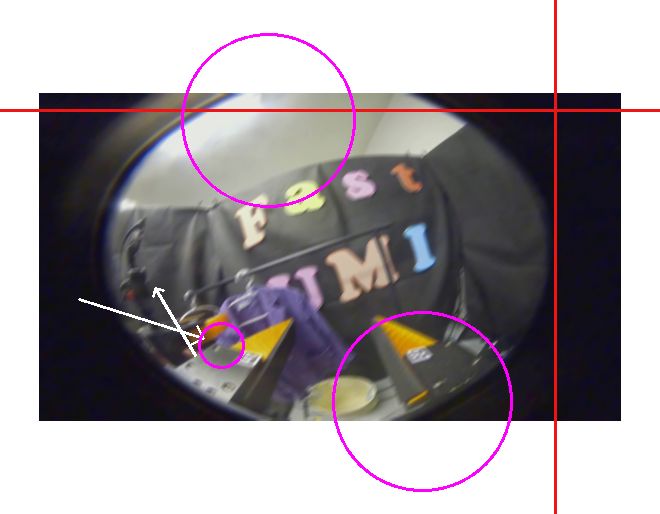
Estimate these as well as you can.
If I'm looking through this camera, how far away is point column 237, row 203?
33.2 inches.
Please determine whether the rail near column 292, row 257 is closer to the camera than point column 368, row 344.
Yes.
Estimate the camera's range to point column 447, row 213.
28.1 inches.
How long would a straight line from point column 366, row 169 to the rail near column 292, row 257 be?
33.6 inches.
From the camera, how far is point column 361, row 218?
30.5 inches.
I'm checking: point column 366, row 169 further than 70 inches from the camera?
No.
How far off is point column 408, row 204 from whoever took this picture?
29.6 inches.
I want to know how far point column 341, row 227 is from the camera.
30.3 inches.
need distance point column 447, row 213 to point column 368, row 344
43.6 inches.
